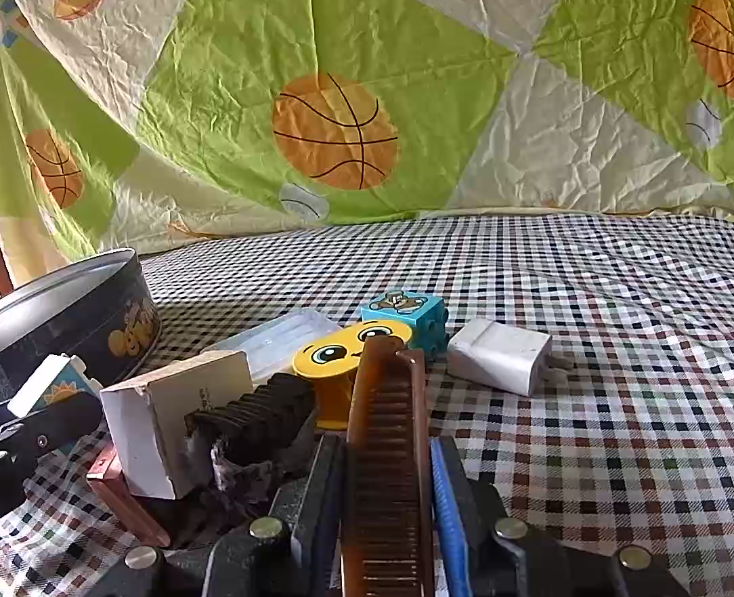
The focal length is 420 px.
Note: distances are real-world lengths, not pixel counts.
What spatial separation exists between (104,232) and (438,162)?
545 mm

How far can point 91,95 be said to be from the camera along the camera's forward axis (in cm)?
50.4

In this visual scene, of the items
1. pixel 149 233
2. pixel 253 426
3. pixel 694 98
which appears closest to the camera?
pixel 253 426

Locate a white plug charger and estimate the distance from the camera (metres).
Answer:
(496,354), 0.196 metres

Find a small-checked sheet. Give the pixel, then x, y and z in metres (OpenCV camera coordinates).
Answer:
[649, 362], at (0.162, 0.033, 0.197)

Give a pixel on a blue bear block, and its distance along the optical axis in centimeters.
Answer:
[414,316], 22.1 centimeters

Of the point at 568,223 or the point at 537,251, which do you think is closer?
the point at 537,251

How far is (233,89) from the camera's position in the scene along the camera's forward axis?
47.7 cm

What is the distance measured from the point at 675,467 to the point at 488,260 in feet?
0.86

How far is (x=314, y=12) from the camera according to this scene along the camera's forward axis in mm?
420

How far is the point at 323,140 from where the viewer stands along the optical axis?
494 mm

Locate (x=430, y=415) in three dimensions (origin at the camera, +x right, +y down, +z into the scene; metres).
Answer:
(0.030, 0.055, 0.190)

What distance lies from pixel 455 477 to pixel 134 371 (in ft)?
0.85

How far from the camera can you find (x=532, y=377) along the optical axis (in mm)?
186

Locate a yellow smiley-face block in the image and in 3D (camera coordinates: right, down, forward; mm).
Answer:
(338, 362), at (-13, 29, 188)

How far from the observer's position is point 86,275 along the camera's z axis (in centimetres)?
39.1

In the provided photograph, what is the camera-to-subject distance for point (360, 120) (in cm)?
47.5

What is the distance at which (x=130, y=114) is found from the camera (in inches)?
20.22

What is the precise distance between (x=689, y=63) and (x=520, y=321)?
0.45 meters

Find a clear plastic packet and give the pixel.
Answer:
(277, 341)

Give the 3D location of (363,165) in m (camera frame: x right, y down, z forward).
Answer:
(-0.005, -0.166, 0.502)
